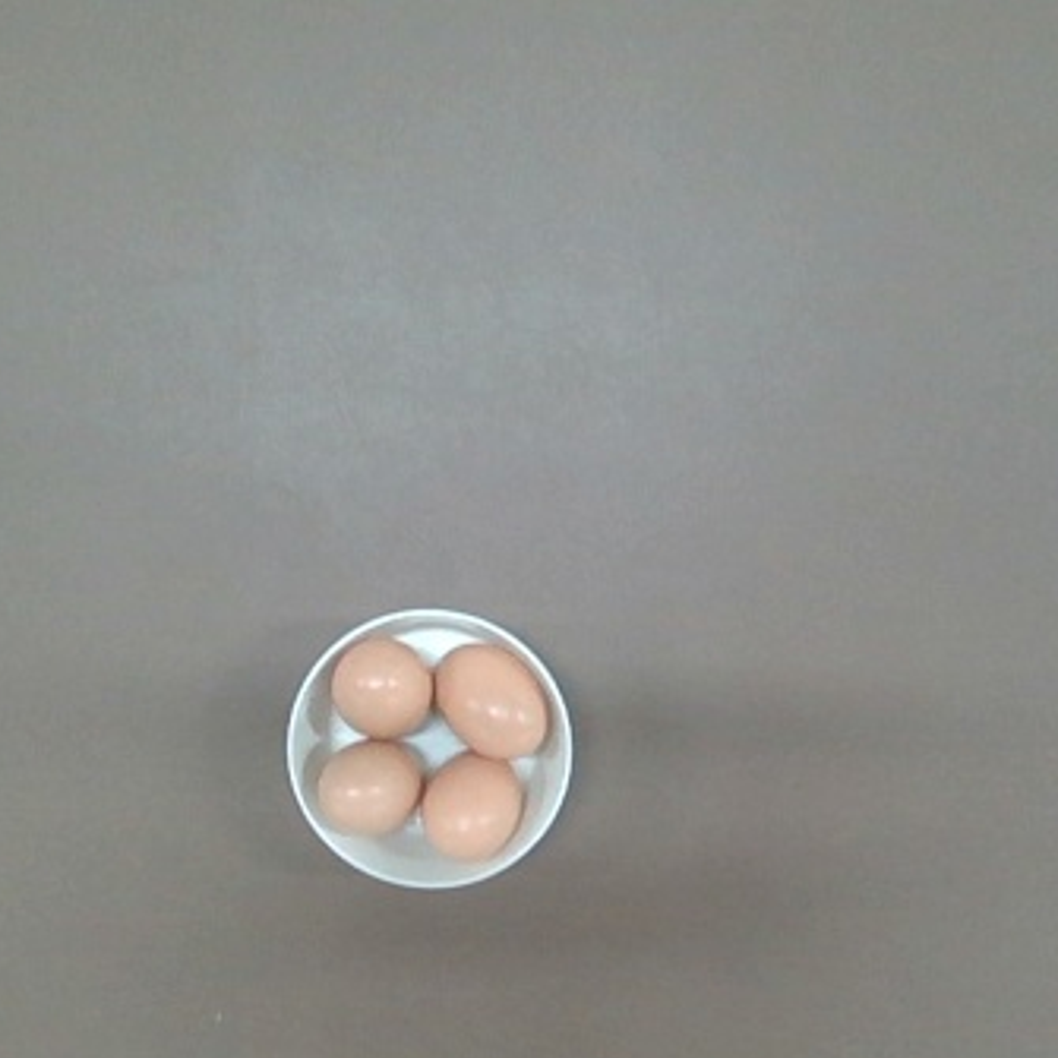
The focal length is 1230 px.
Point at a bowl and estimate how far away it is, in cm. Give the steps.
Pixel: (402, 860)
Edges: (288, 750), (570, 750)
Size in the image = 570 - 288 = 282 px
Real size ~ 12.0 cm
Depth = focal length * real size / size in the image = 1230 * 12.0 / 282 = 52.3 cm
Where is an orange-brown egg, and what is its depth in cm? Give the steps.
Pixel: (367, 791)
Edges: (317, 780), (417, 794)
Size in the image = sqrt((417 - 317)**2 + (794 - 780)**2) = 101 px
Real size ~ 4.3 cm
Depth = focal length * real size / size in the image = 1230 * 4.3 / 101 = 52.4 cm
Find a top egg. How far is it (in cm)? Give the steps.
Pixel: (383, 690)
Edges: (333, 688), (431, 688)
Size in the image = 431 - 333 = 98 px
Real size ~ 4.1 cm
Depth = focal length * real size / size in the image = 1230 * 4.1 / 98 = 51.5 cm
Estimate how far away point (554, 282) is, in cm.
52.6
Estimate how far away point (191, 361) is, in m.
0.530
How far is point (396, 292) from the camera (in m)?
0.527
